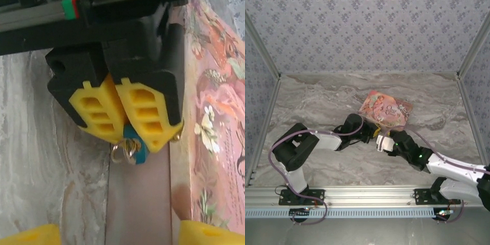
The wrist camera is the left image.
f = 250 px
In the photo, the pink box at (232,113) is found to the right of the gripper.
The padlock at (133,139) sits 0.06 meters from the gripper's fingertips.
